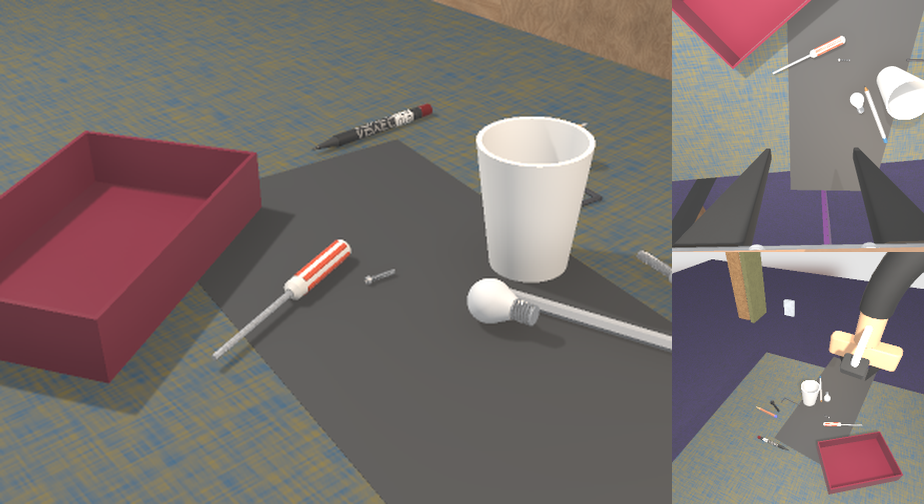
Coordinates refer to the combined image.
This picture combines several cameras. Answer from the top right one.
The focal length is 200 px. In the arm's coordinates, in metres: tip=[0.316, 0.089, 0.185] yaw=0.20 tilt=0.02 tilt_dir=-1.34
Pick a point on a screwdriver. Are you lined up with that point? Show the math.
Screwdriver: pixel (818, 50)
Where the gripper would land: (811, 49)
Offset right in the picture ≈ 0.011 m
Offset up in the picture ≈ 0.000 m
Picture right, in the arm's axes = (cos(yaw), sin(yaw)) = (cos(0.20), sin(0.20)) = (0.980, 0.199)
Picture up, in the arm's axes = (-sin(yaw), cos(yaw)) = (-0.199, 0.980)
Move = offset right · picture right + offset up · picture up = 0.011 · (0.980, 0.199) + 0.000 · (-0.199, 0.980) = (0.011, 0.002) m
New position = tip + move = (0.316, 0.089) + (0.011, 0.002) = (0.327, 0.091) m
Distance to move = √(0.011² + 0.002²) = 0.011 m
Lined up (within 0.02 m)? 0.011 < 0.02, so yes
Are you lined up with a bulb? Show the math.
Bulb: pixel (857, 101)
Where the gripper would land: (811, 49)
Offset right in the picture ≈ 0.078 m
Offset up in the picture ≈ -0.084 m
Picture right, in the arm's axes = (cos(yaw), sin(yaw)) = (cos(0.20), sin(0.20)) = (0.980, 0.199)
Picture up, in the arm's axes = (-sin(yaw), cos(yaw)) = (-0.199, 0.980)
Move = offset right · picture right + offset up · picture up = 0.078 · (0.980, 0.199) + (-0.084) · (-0.199, 0.980) = (0.093, -0.067) m
New position = tip + move = (0.316, 0.089) + (0.093, -0.067) = (0.409, 0.022) m
Distance to move = √(0.093² + (-0.067)²) = 0.115 m
Lined up (within 0.02 m)? 0.115 ≥ 0.02, so no
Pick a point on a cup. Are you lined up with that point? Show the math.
Cup: pixel (904, 95)
Where the gripper would land: (811, 49)
Offset right in the picture ≈ 0.153 m
Offset up in the picture ≈ -0.070 m
Picture right, in the arm's axes = (cos(yaw), sin(yaw)) = (cos(0.20), sin(0.20)) = (0.980, 0.199)
Picture up, in the arm's axes = (-sin(yaw), cos(yaw)) = (-0.199, 0.980)
Move = offset right · picture right + offset up · picture up = 0.153 · (0.980, 0.199) + (-0.070) · (-0.199, 0.980) = (0.164, -0.038) m
New position = tip + move = (0.316, 0.089) + (0.164, -0.038) = (0.480, 0.051) m
Distance to move = √(0.164² + (-0.038)²) = 0.168 m
Lined up (within 0.02 m)? 0.168 ≥ 0.02, so no
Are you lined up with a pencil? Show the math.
Pencil: pixel (875, 114)
Where the gripper would land: (811, 49)
Offset right in the picture ≈ 0.118 m
Offset up in the picture ≈ -0.122 m
Picture right, in the arm's axes = (cos(yaw), sin(yaw)) = (cos(0.20), sin(0.20)) = (0.980, 0.199)
Picture up, in the arm's axes = (-sin(yaw), cos(yaw)) = (-0.199, 0.980)
Move = offset right · picture right + offset up · picture up = 0.118 · (0.980, 0.199) + (-0.122) · (-0.199, 0.980) = (0.140, -0.096) m
New position = tip + move = (0.316, 0.089) + (0.140, -0.096) = (0.456, -0.007) m
Distance to move = √(0.140² + (-0.096)²) = 0.170 m
Lined up (within 0.02 m)? 0.170 ≥ 0.02, so no
